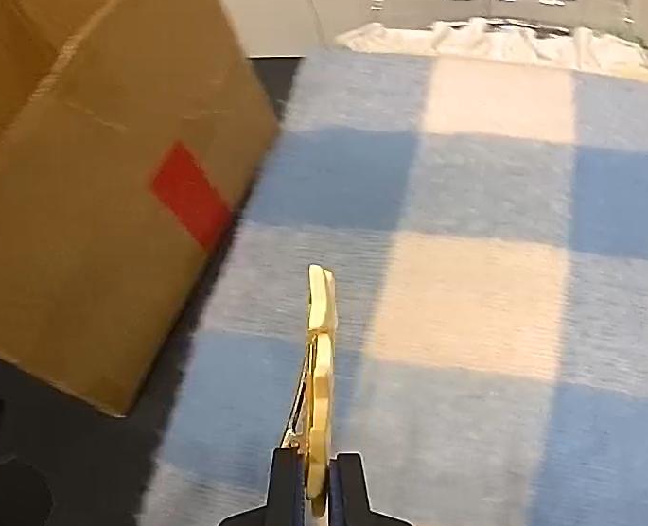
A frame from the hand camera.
**Question:** Find the distance between the yellow toy located at (320, 375) and the camera. [meters] Tell me briefly.
**Answer:** Estimated at 0.128 m.

**Question:** Less than 0.8 m from the camera: is that where the checked blanket located at (495, 308) is? Answer yes or no.
**Answer:** yes

**Question:** Along the viewing direction, how far away is the spot at pixel (429, 485) (meters)? Tell me briefly.
**Answer:** 0.340 m from the camera.

**Question:** Relative to the camera, is the spot at pixel (495, 102) farther off than the spot at pixel (436, 506)? Answer yes or no.
**Answer:** yes

**Question:** Quick one: the spot at pixel (508, 135) nearer the lens than the spot at pixel (464, 439)? Answer yes or no.
**Answer:** no

**Question:** What is the depth value of the spot at pixel (598, 210) (meters)? Tell me briefly.
**Answer:** Close to 0.405 m.

